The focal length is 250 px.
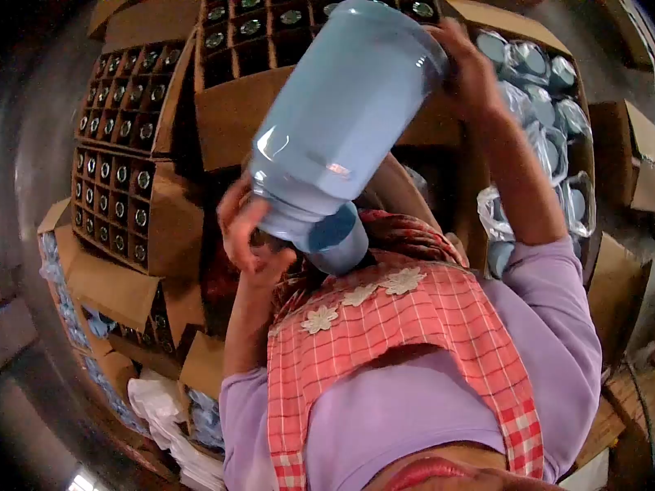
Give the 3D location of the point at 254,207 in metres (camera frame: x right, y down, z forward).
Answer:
(-0.072, -0.038, 0.243)

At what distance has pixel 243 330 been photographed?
1.063 feet

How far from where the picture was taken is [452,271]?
25.2 cm

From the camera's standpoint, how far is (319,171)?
0.699 feet

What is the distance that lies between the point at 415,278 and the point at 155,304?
83.9cm

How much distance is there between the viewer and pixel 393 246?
369 millimetres

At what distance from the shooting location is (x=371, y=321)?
23.0 centimetres

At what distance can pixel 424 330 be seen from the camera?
18.7 cm

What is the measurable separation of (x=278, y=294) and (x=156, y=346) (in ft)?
2.401

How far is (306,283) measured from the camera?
40.4 cm

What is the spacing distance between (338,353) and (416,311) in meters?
0.078

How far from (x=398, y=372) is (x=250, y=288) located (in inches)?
8.02

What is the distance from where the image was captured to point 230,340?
33.2 centimetres

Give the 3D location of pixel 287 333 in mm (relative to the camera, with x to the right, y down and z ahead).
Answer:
(-45, 97, 267)

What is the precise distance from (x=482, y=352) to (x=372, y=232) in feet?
0.793

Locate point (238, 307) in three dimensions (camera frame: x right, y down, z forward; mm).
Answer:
(-123, 85, 327)

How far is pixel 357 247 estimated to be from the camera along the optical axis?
34.8 centimetres
